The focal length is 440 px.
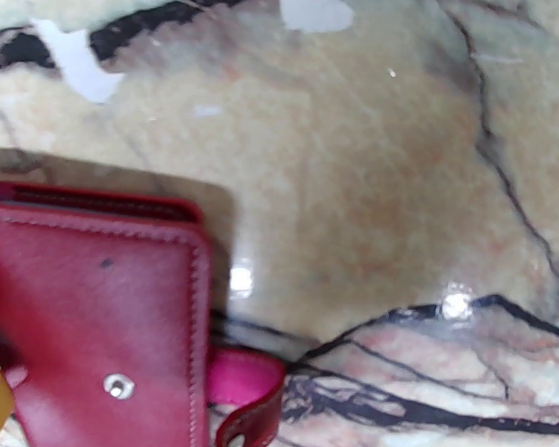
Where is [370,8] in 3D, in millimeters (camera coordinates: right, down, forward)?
(19, -43, 79)

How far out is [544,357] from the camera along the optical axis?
0.099 m

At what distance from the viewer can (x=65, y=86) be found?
0.096 metres

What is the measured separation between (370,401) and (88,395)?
82 millimetres

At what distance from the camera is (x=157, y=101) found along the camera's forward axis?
0.094m

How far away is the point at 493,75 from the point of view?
0.079 m

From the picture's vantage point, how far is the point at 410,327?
0.337ft

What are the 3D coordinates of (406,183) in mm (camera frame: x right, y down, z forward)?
(27, -8, 91)

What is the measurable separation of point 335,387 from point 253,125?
0.235 ft

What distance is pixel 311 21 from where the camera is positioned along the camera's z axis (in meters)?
0.082

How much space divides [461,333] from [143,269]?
0.259 feet

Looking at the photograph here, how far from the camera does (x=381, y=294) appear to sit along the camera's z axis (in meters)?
0.101

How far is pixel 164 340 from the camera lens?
4.03 inches

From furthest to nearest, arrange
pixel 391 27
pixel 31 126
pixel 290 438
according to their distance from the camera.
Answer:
pixel 290 438, pixel 31 126, pixel 391 27

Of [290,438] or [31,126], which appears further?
[290,438]

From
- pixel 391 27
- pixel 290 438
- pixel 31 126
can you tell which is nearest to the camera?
pixel 391 27

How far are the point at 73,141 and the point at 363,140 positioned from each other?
0.070 m

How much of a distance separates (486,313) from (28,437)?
162mm

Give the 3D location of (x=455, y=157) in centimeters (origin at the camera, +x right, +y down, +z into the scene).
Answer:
(3.7, -1.4, 8.7)

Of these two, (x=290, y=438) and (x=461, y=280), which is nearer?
(x=461, y=280)

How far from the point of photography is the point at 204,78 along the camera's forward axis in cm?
9.0

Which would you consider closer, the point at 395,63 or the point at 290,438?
the point at 395,63

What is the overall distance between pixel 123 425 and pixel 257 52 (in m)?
0.110
